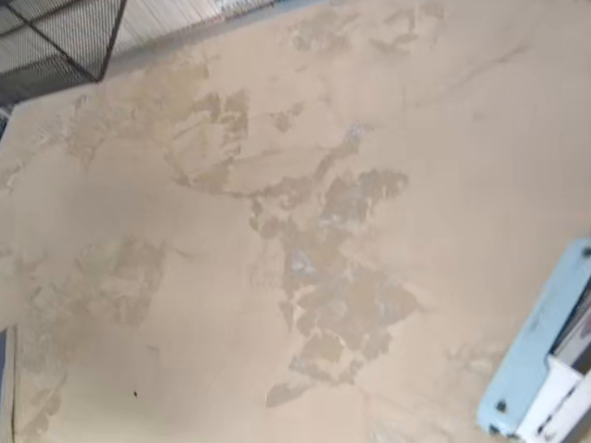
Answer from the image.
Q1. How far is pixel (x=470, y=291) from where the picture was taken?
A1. Close to 334 millimeters.

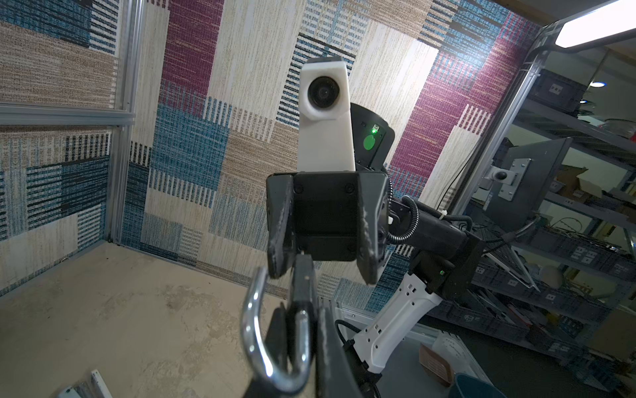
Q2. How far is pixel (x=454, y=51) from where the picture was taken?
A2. Close to 590 millimeters.

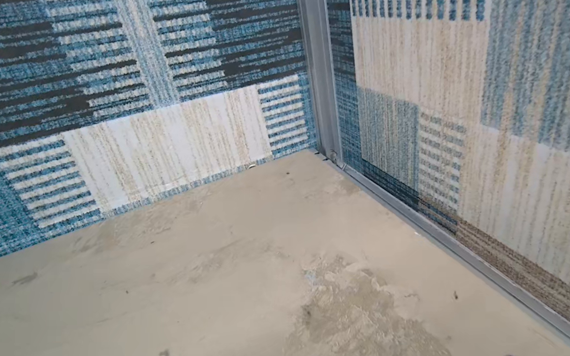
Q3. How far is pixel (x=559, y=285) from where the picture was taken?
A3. Close to 257 millimeters.

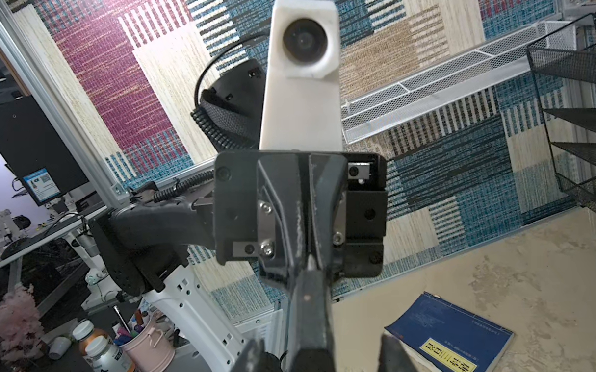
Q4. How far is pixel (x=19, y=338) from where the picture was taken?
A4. Close to 2753 millimeters.

